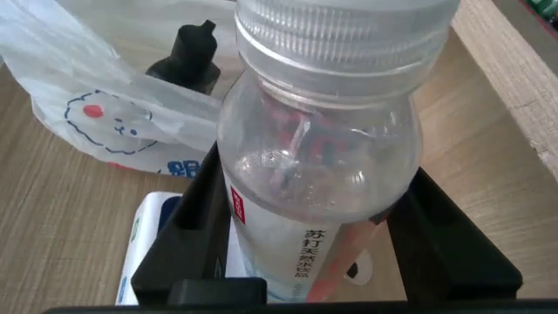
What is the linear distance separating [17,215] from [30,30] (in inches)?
5.07

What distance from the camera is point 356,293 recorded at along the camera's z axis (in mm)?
319

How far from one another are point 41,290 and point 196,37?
0.707 feet

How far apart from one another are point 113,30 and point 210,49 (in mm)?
116

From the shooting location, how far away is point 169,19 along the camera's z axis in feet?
0.98

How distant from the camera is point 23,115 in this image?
0.758 ft

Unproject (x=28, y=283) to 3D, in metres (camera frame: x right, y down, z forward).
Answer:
(-0.163, 0.084, 0.184)

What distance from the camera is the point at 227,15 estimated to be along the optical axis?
32.1 centimetres

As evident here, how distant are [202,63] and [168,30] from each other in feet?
0.30

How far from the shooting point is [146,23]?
293mm

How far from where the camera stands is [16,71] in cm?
21.6

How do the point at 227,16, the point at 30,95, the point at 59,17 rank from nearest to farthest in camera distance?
the point at 59,17, the point at 30,95, the point at 227,16

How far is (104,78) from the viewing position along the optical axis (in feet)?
0.66

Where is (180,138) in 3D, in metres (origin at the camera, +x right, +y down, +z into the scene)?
(-0.085, -0.015, 0.247)

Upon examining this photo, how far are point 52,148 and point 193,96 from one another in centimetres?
13.0

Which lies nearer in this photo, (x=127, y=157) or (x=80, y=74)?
(x=80, y=74)

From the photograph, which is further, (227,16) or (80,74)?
(227,16)

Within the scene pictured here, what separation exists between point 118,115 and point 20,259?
0.12 m

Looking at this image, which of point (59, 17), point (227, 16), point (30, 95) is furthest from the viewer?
point (227, 16)

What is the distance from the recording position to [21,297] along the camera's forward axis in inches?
7.05

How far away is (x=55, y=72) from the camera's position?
0.664 feet

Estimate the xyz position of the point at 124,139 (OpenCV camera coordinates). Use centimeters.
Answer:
(-13.3, -1.4, 24.5)

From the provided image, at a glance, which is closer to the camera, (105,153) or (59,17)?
(59,17)
